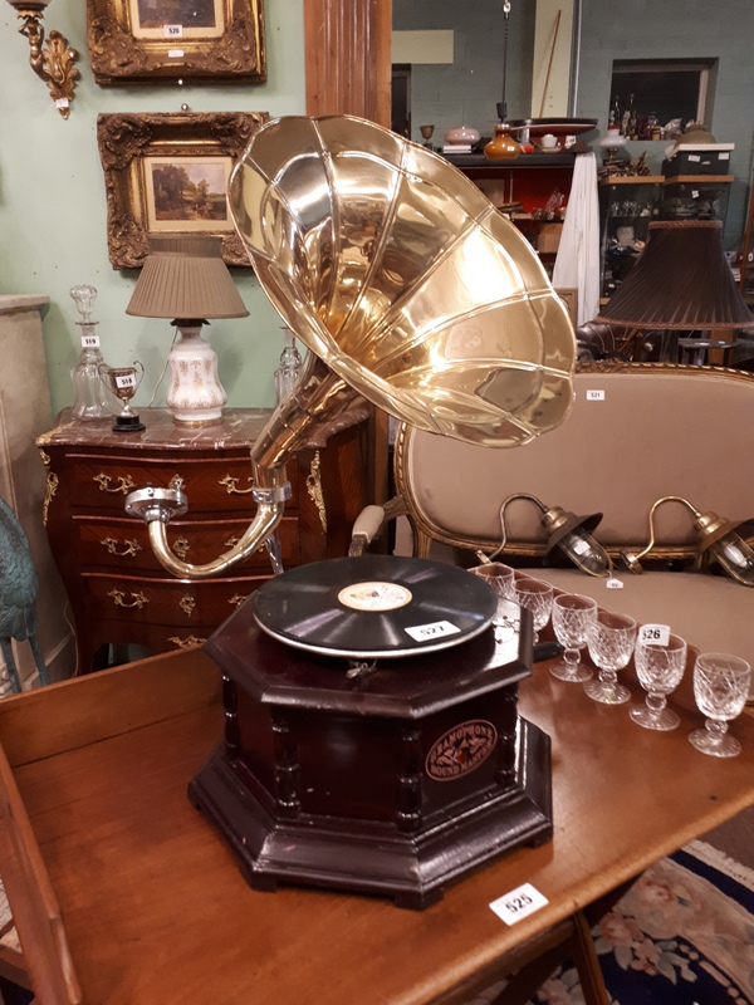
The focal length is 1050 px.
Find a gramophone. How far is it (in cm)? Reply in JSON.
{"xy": [377, 631], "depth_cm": 104.2}
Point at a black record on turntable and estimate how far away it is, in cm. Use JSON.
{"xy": [373, 606], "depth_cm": 109.2}
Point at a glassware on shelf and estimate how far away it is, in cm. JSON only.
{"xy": [88, 363], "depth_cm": 213.2}
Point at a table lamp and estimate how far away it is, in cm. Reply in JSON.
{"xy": [191, 307], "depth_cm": 189.4}
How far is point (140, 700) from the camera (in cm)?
128.8
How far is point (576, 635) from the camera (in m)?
1.388
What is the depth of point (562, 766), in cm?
118.8
